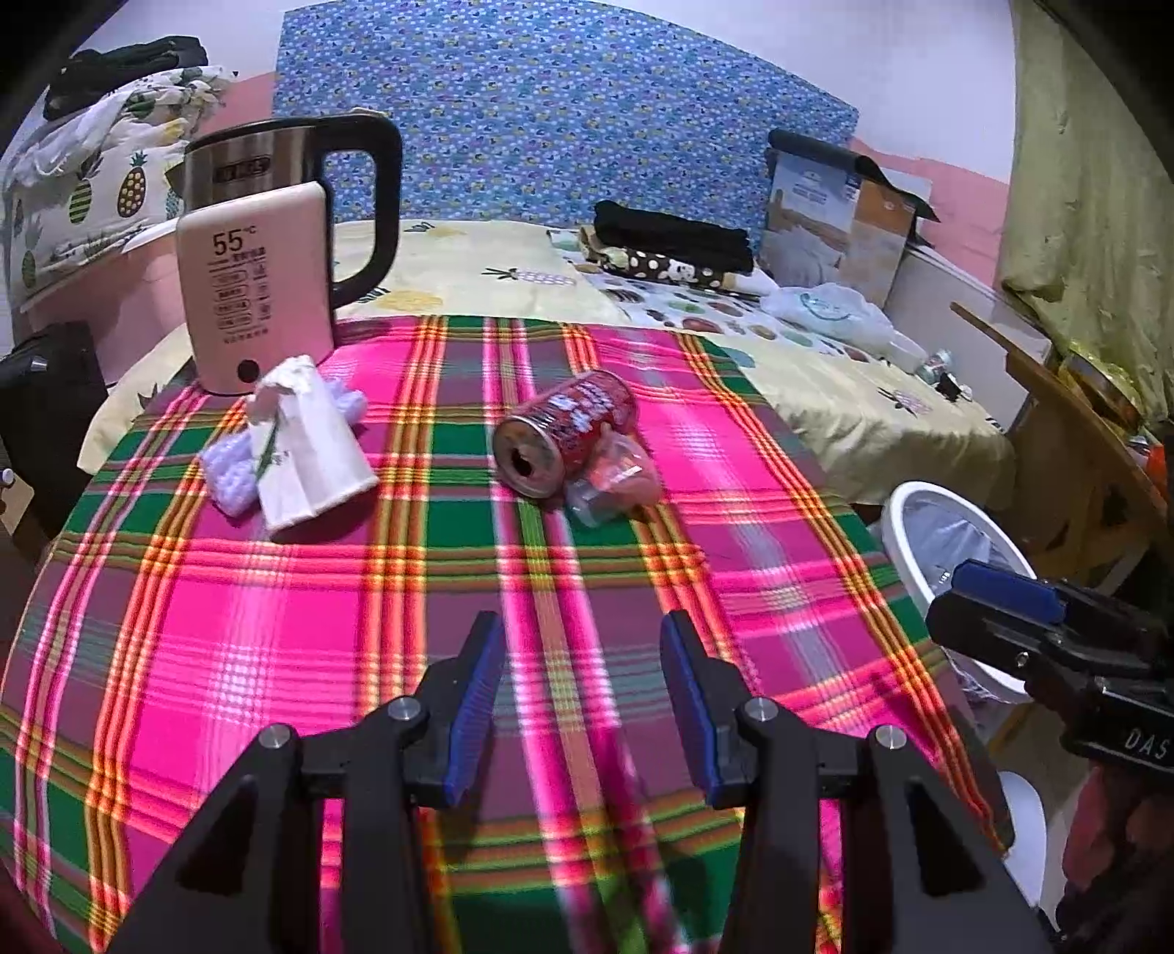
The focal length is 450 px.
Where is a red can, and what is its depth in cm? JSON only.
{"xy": [544, 442], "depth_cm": 22.5}
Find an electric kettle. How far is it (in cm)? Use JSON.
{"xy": [254, 256], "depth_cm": 22.2}
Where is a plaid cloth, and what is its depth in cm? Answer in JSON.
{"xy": [784, 571], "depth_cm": 24.5}
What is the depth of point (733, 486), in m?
0.29
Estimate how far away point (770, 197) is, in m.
1.17
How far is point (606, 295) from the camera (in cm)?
82.2
